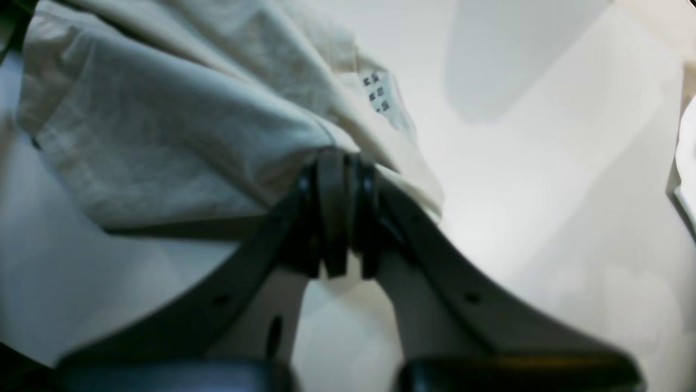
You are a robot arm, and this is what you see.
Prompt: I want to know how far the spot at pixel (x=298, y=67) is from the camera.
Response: About 19 cm from the camera.

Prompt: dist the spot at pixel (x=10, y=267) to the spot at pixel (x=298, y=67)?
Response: Close to 22 cm.

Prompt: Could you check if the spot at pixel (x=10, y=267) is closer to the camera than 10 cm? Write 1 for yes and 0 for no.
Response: 0

